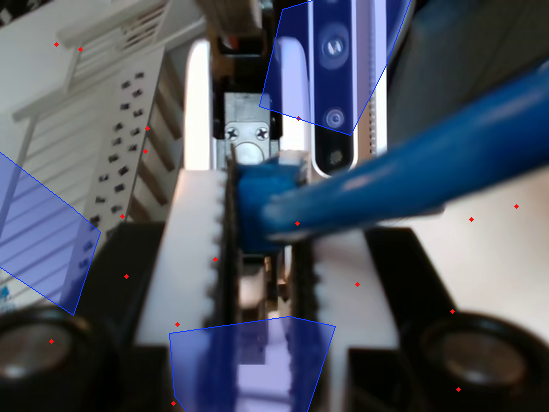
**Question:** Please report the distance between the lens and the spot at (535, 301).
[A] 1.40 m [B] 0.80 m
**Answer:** A

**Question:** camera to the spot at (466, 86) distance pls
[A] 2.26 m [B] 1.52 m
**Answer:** B

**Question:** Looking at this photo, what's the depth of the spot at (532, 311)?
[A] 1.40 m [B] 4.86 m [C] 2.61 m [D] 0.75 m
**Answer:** A

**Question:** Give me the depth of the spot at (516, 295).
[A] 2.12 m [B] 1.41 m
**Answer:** B

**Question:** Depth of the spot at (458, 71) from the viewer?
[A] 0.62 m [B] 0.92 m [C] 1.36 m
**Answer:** C

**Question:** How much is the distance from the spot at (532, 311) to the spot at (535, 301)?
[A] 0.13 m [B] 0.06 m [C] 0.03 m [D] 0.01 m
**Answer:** C

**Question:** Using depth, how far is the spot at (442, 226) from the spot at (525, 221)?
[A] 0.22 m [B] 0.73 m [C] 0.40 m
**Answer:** A

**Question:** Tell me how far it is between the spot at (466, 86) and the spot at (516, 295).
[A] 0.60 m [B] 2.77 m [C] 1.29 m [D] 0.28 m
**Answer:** A

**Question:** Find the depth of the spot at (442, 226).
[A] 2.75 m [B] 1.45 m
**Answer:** B

